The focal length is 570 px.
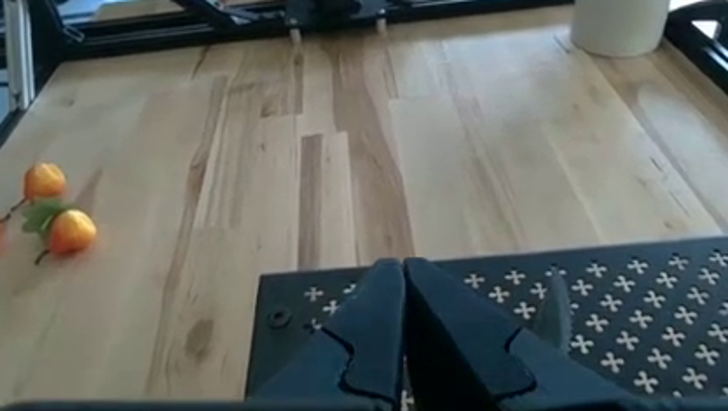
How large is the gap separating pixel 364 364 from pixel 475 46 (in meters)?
0.63

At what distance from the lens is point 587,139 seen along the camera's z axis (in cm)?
50.1

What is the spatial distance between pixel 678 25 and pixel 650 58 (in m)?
0.06

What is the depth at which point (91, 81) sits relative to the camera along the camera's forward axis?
66.3cm

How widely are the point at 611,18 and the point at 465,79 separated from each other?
0.16m

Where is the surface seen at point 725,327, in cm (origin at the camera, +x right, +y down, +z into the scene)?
(12.7, 4.3, 20.1)

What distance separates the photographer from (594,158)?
481 millimetres

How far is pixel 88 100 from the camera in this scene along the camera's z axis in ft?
2.06

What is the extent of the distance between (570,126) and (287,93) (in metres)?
0.29

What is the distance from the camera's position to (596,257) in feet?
0.75

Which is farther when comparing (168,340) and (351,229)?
(351,229)

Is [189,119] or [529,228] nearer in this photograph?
[529,228]

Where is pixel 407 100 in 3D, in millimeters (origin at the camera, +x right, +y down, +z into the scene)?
(44, -107, 572)

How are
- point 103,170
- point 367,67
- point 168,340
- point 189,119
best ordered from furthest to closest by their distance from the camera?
point 367,67 > point 189,119 > point 103,170 > point 168,340

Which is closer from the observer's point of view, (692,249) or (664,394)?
(664,394)

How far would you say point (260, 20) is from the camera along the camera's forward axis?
2.275 ft

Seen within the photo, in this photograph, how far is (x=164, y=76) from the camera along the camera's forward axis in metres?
0.65

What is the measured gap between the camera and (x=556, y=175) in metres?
0.47

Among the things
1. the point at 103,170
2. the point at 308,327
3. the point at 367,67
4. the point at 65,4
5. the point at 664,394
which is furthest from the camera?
the point at 65,4

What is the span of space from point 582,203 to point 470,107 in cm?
16.0

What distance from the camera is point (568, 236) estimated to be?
418 millimetres

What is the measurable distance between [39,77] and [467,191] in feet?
1.76

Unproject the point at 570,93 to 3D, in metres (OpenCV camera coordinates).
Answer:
(0.203, -0.111, 0.555)
